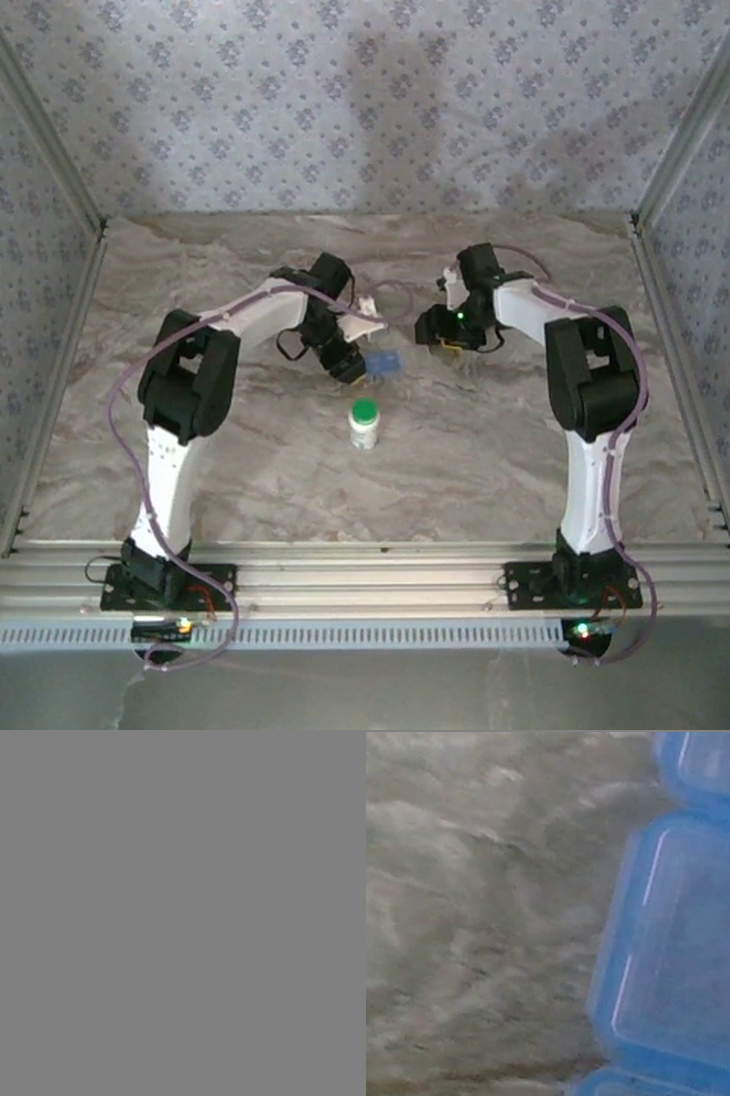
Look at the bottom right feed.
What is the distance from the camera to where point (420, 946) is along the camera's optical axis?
96 millimetres

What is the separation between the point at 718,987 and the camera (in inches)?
2.73

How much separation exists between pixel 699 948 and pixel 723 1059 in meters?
0.01

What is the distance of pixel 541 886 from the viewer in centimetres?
9.6

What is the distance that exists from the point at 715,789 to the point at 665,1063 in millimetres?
29

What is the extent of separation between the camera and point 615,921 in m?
0.07

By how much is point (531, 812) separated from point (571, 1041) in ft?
0.10

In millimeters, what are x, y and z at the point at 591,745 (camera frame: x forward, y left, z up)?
(96, -6, 22)

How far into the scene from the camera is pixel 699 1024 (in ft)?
0.23

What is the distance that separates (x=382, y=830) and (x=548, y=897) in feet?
0.07

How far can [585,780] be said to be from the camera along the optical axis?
96mm

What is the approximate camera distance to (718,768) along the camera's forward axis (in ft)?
0.23

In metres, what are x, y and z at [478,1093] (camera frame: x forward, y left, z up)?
(0.096, 0.009, -0.024)

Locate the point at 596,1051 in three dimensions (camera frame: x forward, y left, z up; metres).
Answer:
(0.096, -0.007, -0.019)

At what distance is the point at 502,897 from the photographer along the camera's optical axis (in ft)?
0.31

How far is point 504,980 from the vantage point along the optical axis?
0.10m

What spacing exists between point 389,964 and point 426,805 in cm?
2.1
